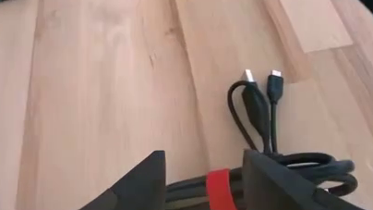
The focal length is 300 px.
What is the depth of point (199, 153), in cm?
21.1
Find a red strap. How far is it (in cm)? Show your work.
Location: (219, 194)
Edges: (209, 199), (232, 194)
Apparent span = √((232 - 209)² + (199 - 194)²) = 24 px
Actual span ≈ 1.3 cm
Depth = focal length · actual span / apparent span = 300 · 1.3 / 24 = 16.2 cm
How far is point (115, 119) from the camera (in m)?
0.231
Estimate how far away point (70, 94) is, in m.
0.247
